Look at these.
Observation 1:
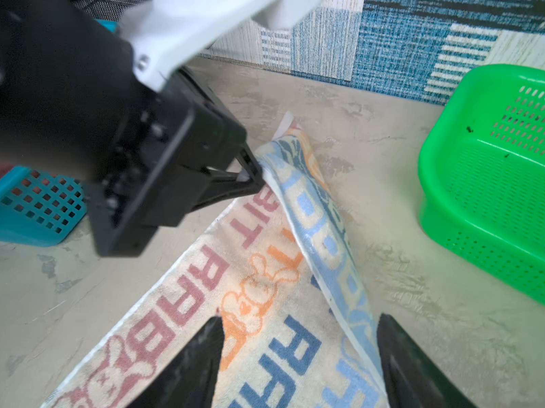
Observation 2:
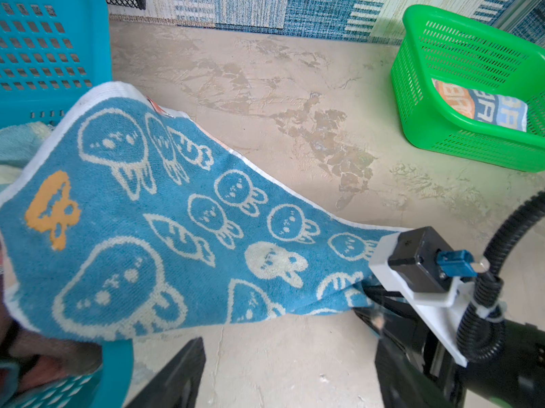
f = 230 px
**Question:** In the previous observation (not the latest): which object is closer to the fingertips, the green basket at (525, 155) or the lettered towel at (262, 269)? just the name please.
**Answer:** the lettered towel

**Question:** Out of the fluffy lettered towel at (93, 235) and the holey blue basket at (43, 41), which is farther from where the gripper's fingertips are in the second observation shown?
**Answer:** the holey blue basket

